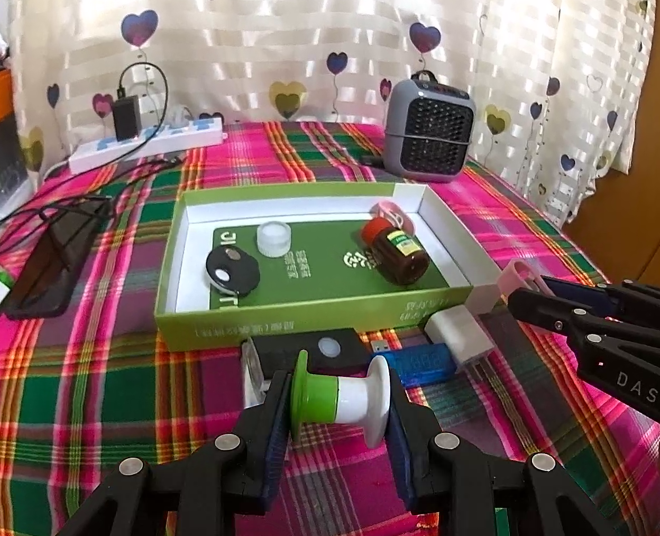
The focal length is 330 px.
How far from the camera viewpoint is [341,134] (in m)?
0.528

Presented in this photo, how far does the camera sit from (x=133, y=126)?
39.4 centimetres

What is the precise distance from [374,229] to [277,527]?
0.711 ft

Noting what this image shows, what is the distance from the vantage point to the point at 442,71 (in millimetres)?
540

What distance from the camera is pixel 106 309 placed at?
0.655ft

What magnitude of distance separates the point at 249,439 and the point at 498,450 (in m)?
0.159

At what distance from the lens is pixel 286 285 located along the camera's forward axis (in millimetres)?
235

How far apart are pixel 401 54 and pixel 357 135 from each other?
202 millimetres

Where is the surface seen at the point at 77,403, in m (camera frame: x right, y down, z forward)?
(-0.157, 0.079, 0.143)

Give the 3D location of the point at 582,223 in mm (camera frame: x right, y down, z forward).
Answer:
(815, -165, 820)

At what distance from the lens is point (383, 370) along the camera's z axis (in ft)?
0.332

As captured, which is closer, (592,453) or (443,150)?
(592,453)

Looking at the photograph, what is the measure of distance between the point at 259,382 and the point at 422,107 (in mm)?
342

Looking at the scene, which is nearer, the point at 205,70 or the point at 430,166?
the point at 430,166

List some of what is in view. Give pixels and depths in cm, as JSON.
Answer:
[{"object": "green-and-white spool", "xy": [340, 402], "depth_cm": 9.7}, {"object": "green tray", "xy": [281, 325], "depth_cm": 18.6}, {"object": "brown bottle", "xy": [397, 252], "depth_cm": 23.6}]

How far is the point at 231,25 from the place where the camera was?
0.404 meters

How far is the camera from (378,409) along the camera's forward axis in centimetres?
9.3

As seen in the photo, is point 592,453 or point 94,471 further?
point 592,453
